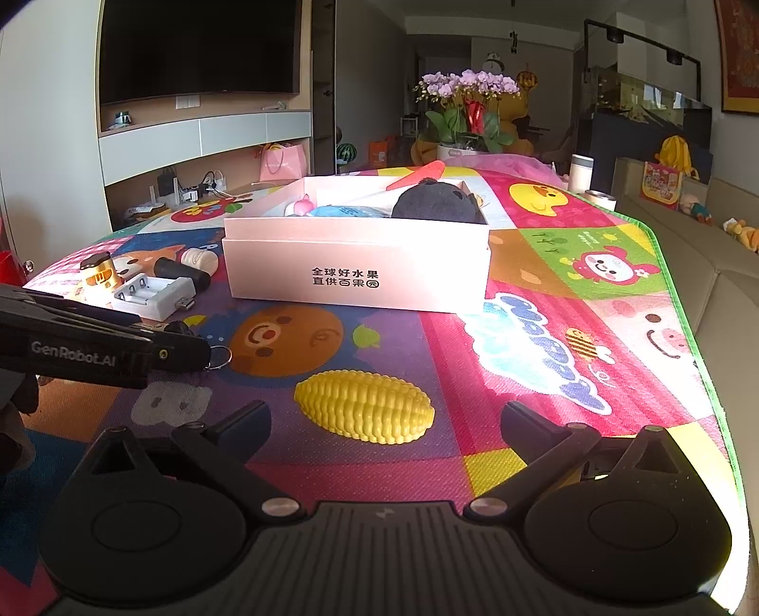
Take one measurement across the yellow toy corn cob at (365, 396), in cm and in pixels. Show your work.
Real size ≈ 2.6 cm
Edges: (358, 438), (369, 373)
Apparent size = √((369 − 358)² + (438 − 373)²) = 66 px
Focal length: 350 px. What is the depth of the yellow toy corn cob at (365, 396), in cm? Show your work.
Distance from the camera = focal length × real size ÷ apparent size = 350 × 2.6 ÷ 66 = 13.8 cm
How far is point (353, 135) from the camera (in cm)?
367.9
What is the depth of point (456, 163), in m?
0.868
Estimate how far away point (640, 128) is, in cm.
156.5
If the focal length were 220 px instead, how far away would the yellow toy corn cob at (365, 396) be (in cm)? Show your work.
Distance from the camera = focal length × real size ÷ apparent size = 220 × 2.6 ÷ 66 = 8.7 cm
